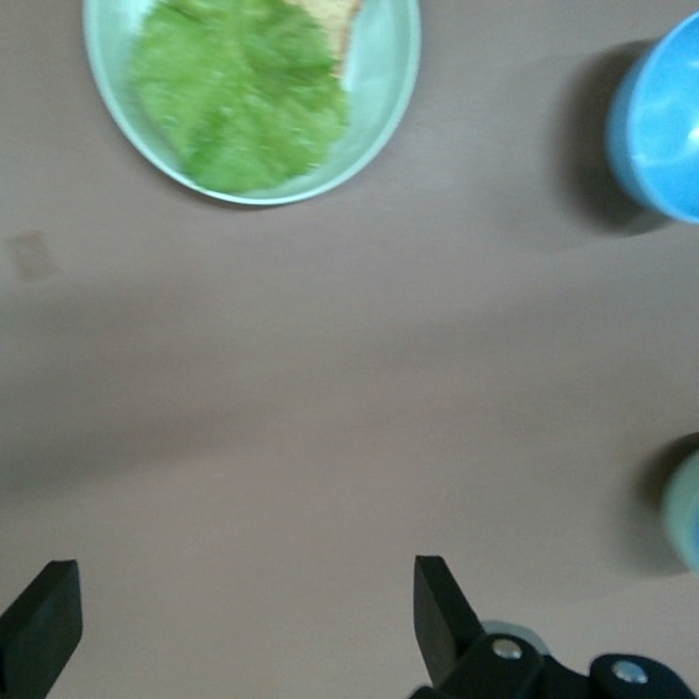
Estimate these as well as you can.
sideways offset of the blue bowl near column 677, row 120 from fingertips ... 29 cm right
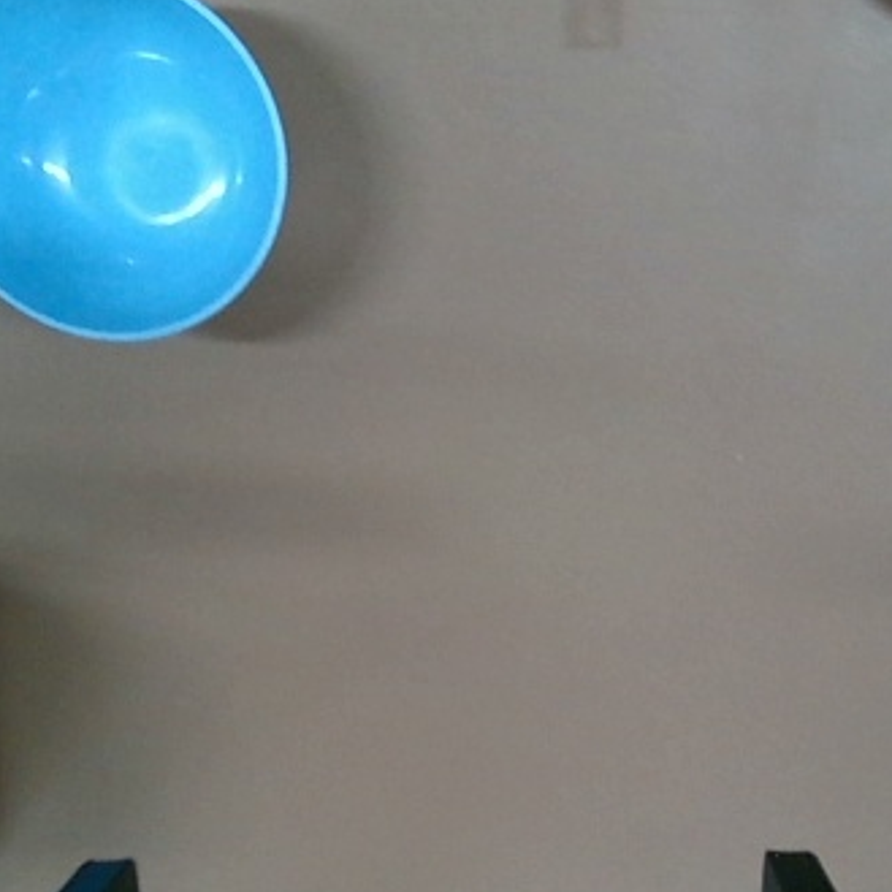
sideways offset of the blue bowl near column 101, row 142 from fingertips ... 16 cm left
